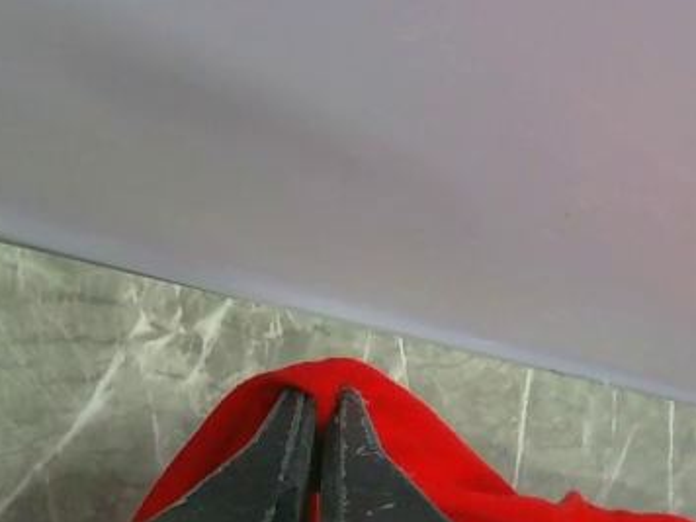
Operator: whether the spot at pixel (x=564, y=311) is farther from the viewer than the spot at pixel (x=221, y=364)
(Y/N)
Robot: Y.
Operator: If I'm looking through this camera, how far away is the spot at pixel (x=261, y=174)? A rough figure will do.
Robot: About 8 inches.
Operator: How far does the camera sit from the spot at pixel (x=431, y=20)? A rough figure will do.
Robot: About 6 inches.
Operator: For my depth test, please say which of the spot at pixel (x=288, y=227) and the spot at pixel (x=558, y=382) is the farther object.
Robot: The spot at pixel (x=558, y=382).
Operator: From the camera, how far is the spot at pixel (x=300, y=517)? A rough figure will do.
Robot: About 3 inches.
